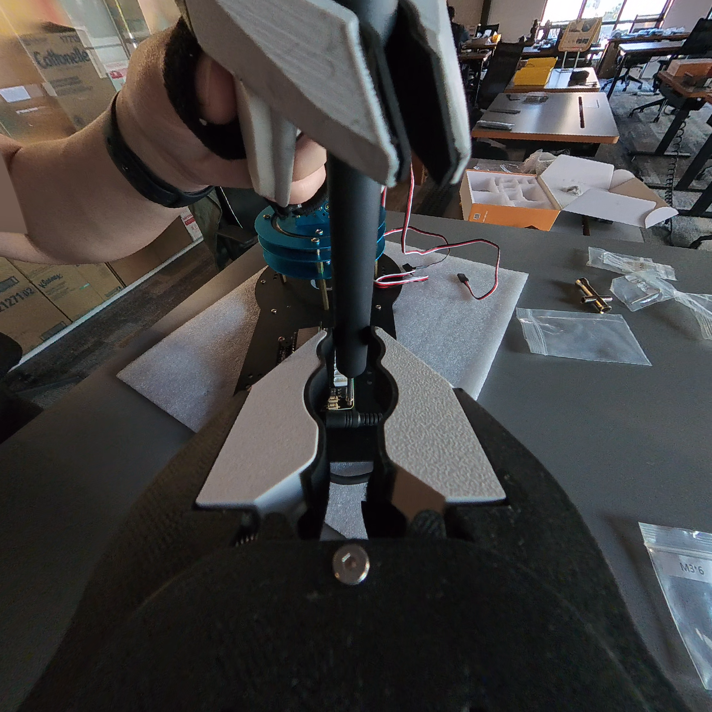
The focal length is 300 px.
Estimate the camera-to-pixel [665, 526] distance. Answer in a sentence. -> Pixel [665, 526] has a depth from the camera of 0.168 metres.
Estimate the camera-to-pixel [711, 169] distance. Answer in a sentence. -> Pixel [711, 169] has a depth from the camera of 2.964 metres.
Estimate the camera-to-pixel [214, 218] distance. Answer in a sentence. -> Pixel [214, 218] has a depth from the camera of 1.526 metres.
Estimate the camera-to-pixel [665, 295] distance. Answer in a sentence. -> Pixel [665, 295] has a depth from the camera of 0.291 metres.
